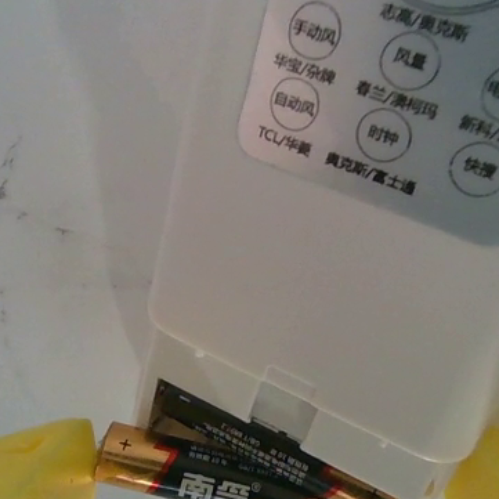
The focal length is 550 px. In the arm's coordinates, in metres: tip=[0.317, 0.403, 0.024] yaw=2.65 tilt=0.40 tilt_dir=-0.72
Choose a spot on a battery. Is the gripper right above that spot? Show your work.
Battery: pixel (242, 488)
Spot straight below the gripper: (271, 449)
Offset right in the image: about -0.003 m
Offset up in the image: about -0.005 m
Image right, in the arm's axes = (cos(yaw), sin(yaw)) = (cos(2.65), sin(2.65)) = (-0.882, 0.472)
Image up, in the arm's axes = (-sin(yaw), cos(yaw)) = (-0.472, -0.882)
Move = offset right * image right + offset up * image up = -0.003 * (-0.882, 0.472) + (-0.005) * (-0.472, -0.882) = (0.005, 0.003) m
Goal = tip + move = (0.317, 0.403) + (0.005, 0.003) = (0.322, 0.406) m
Distance to move = sqrt(0.005^2 + 0.003^2) = 0.006 m
Lined up (within 0.02 m)? 0.006 < 0.02, so yes
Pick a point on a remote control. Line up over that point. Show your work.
Remote control: pixel (351, 278)
Spot straight below the gripper: (271, 449)
Offset right in the image: about 0.014 m
Offset up in the image: about 0.037 m
Image right, in the arm's axes = (cos(yaw), sin(yaw)) = (cos(2.65), sin(2.65)) = (-0.882, 0.472)
Image up, in the arm's axes = (-sin(yaw), cos(yaw)) = (-0.472, -0.882)
Move = offset right * image right + offset up * image up = 0.014 * (-0.882, 0.472) + 0.037 * (-0.472, -0.882) = (-0.030, -0.026) m
Goal = tip + move = (0.317, 0.403) + (-0.030, -0.026) = (0.287, 0.377) m
Distance to move = sqrt((-0.030)^2 + (-0.026)^2) = 0.040 m
Already lined up (within 0.02 m)? 0.040 >= 0.02, so no
